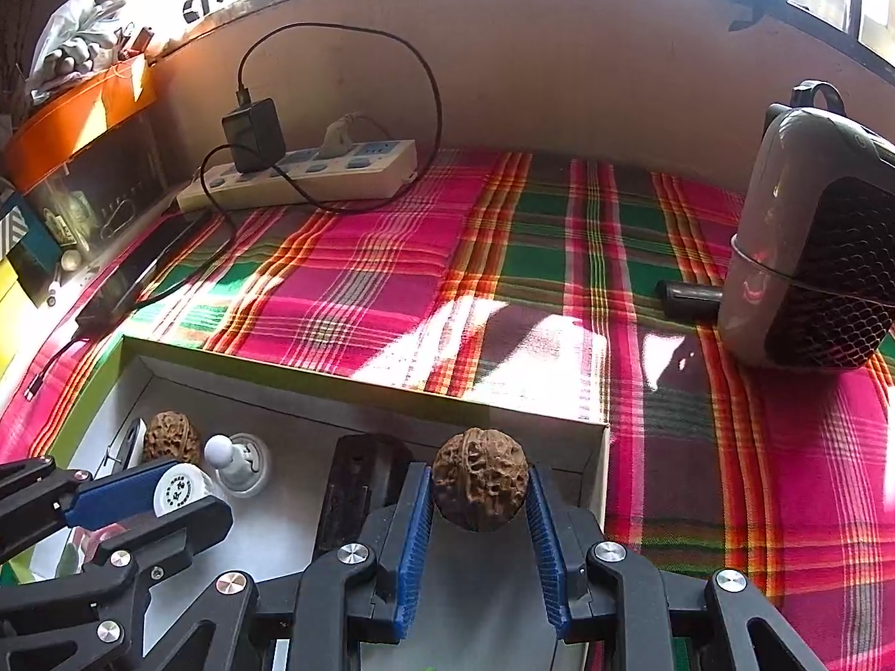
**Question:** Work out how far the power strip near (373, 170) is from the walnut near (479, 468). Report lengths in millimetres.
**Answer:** 259

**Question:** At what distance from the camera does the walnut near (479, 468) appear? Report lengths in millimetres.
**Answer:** 107

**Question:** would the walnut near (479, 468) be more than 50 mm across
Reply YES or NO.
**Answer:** NO

